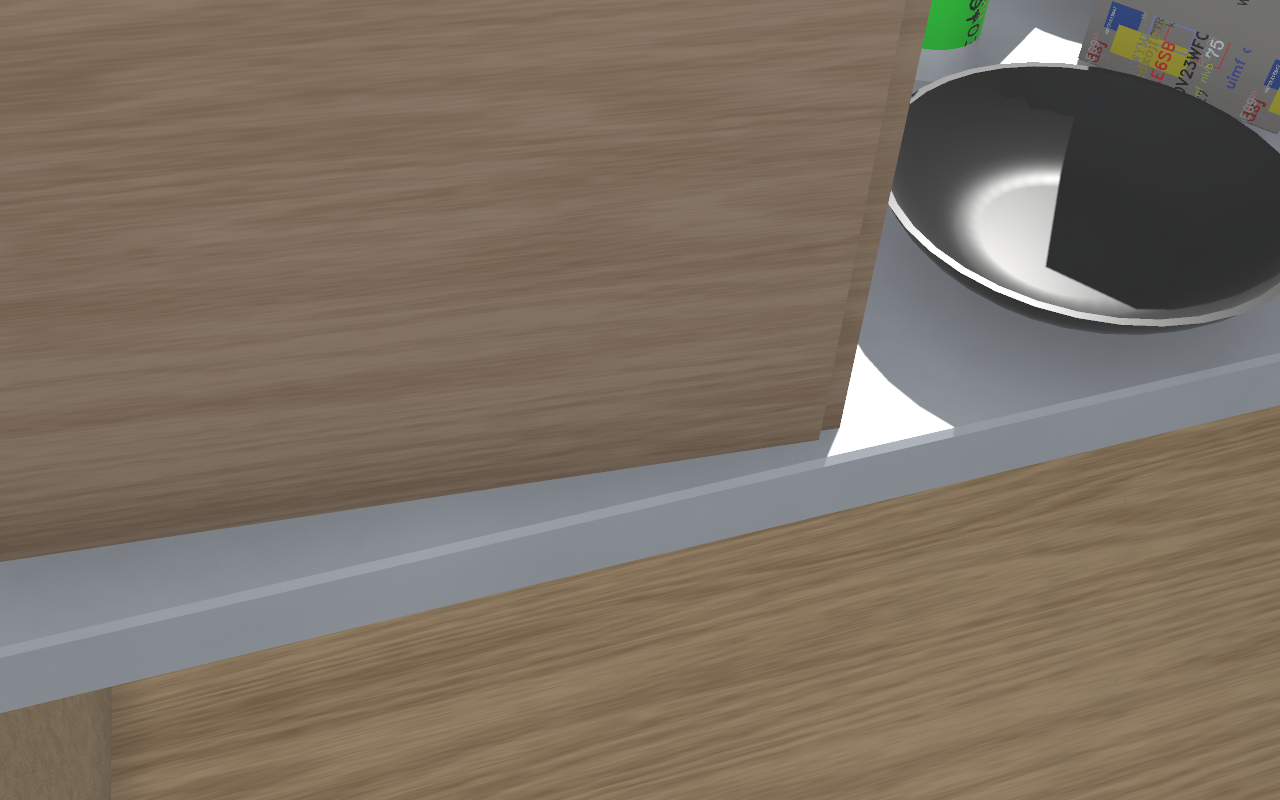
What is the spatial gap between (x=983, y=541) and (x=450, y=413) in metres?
0.989

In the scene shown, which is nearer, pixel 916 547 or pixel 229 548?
pixel 229 548

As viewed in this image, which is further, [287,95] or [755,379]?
[755,379]

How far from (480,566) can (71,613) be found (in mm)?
110

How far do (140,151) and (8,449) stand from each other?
10.1 cm

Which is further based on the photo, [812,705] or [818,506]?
[812,705]

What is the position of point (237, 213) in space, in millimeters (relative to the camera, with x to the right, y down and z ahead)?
(-89, -41, 255)

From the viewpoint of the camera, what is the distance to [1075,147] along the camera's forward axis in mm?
446

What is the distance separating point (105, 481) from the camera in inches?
12.14

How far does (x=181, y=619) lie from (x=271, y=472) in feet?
0.153

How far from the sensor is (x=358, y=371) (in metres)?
0.297

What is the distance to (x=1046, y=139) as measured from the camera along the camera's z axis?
1.469 feet

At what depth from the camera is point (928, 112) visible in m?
0.434

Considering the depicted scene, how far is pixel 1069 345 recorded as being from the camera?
0.387 metres

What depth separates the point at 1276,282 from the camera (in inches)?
14.42

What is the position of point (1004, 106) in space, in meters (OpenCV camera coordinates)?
(0.141, -0.113, 0.447)

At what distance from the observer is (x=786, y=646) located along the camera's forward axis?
1119 millimetres
